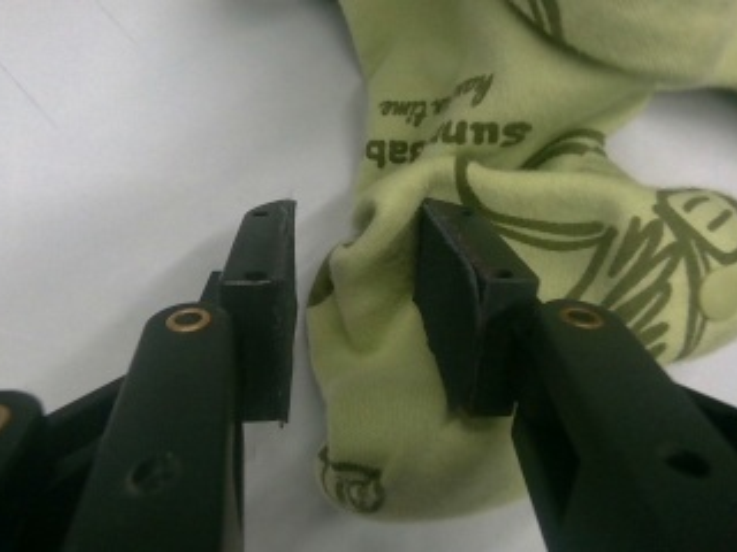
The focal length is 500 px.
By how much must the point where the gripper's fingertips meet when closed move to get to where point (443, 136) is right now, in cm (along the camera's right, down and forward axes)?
(1.9, -2.5, 0.1)

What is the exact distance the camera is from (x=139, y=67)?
0.12 m

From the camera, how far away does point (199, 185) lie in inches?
4.69

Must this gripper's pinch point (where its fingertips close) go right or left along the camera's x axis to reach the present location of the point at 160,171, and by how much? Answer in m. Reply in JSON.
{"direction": "left", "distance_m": 0.048}

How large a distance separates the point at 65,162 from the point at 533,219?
0.11m

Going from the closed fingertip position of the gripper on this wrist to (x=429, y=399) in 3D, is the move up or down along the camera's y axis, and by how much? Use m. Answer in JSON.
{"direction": "down", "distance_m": 0.027}

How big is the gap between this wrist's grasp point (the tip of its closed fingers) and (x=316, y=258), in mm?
14

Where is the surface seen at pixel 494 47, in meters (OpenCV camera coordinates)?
(0.026, -0.048, 0.106)

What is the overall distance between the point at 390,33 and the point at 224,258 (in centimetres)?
6.6

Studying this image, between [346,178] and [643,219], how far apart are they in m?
0.07

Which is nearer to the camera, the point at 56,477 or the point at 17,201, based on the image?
the point at 56,477

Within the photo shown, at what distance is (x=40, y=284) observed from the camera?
0.11m

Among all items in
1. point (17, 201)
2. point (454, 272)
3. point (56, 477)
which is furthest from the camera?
point (17, 201)

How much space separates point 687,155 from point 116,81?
0.503 ft

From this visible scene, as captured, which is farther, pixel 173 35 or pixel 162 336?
pixel 173 35

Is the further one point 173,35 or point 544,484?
point 173,35

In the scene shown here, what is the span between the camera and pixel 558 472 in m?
0.07

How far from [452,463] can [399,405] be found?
0.54 inches

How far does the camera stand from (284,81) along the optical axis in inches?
5.07

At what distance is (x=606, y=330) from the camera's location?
7.7 centimetres

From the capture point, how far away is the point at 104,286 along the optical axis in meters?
0.11

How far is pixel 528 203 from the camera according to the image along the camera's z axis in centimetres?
10.6

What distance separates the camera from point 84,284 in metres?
0.11

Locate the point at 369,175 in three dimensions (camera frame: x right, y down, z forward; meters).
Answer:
(0.000, -0.025, 0.124)

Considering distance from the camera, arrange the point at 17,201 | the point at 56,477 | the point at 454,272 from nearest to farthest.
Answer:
the point at 56,477 < the point at 454,272 < the point at 17,201

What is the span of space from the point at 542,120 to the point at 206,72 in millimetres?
83

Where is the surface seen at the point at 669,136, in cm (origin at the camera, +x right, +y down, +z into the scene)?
(8.2, -3.8, 14.3)
